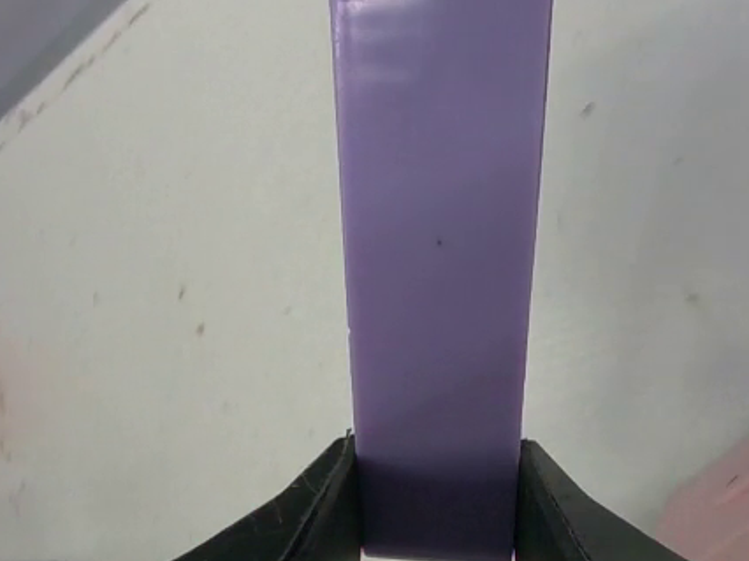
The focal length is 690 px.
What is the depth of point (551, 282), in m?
0.273
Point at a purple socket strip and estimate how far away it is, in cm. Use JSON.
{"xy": [440, 20], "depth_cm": 10.0}
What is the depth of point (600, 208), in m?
0.260
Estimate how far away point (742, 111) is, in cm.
23.0
